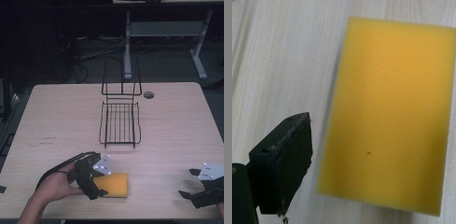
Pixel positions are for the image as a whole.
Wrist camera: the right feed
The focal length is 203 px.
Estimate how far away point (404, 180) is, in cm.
11.1
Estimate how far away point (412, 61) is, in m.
0.122
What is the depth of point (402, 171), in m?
0.112
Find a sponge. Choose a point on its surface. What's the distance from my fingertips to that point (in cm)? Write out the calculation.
Where the fingertips would meet: at (384, 125), depth ≈ 11.4 cm
Sponge: at (392, 116), depth ≈ 11.7 cm
Ahead = object depth − fingertip depth = 11.7 − 11.4 = 0.3 cm
Right of the fingertips ≈ 0.5 cm
Down from the fingertips ≈ -0.5 cm
Total distance = √(ahead² + right² + down²) = √(0.3² + 0.5² + (-0.5)²) = 0.8 cm
